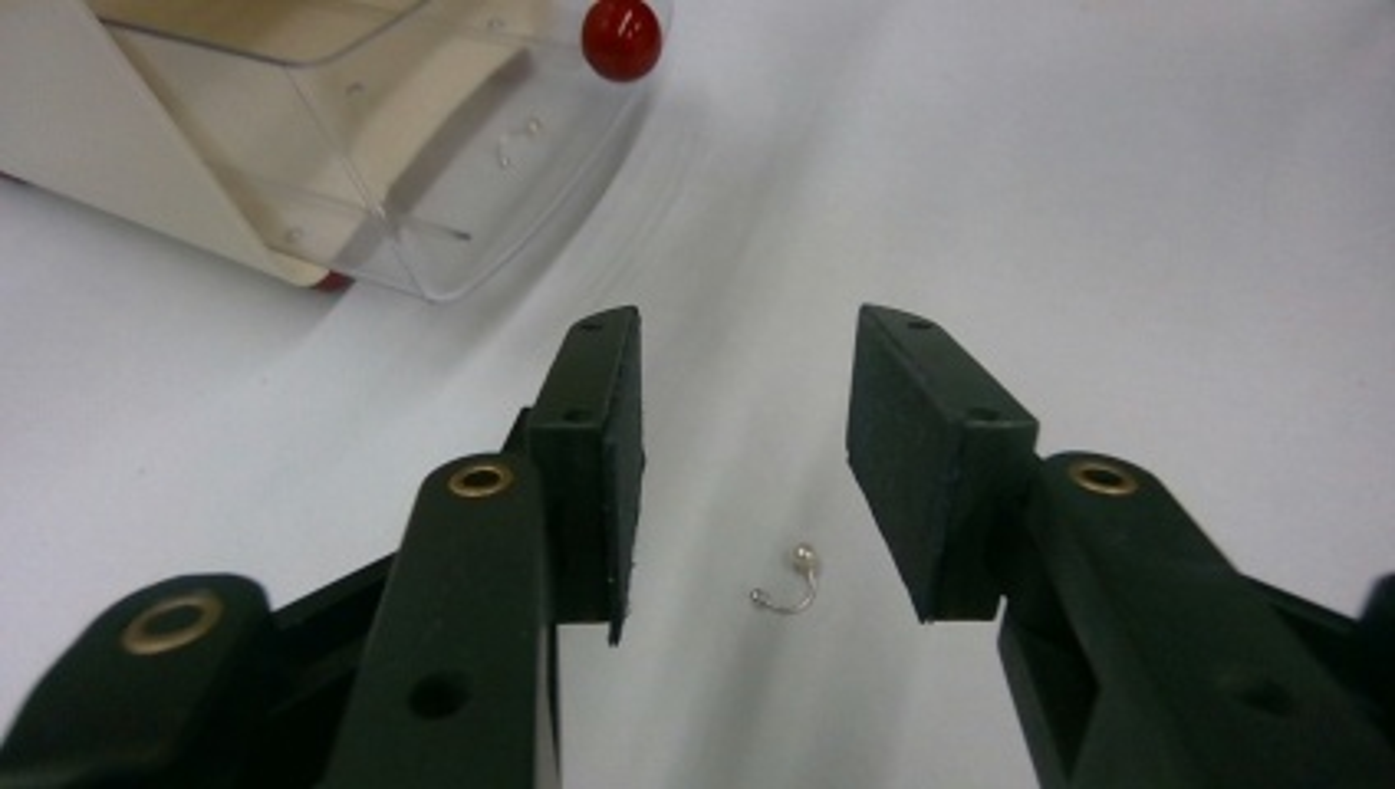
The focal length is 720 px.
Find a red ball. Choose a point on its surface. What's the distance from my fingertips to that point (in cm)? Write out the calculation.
Where the fingertips would meet: pixel (760, 407), depth ≈ 11.2 cm
Red ball: pixel (623, 37), depth ≈ 14.5 cm
Forward = object depth - fingertip depth = 14.5 - 11.2 = 3.3 cm
Right of the fingertips ≈ -2.5 cm
Down from the fingertips ≈ -7.5 cm
Distance = √(forward² + right² + down²) = √(3.3² + (-2.5)² + (-7.5)²) = 8.6 cm
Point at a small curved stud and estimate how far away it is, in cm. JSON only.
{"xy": [801, 557], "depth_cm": 14.5}
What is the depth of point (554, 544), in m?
0.080
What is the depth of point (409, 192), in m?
0.194
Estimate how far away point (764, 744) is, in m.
0.127
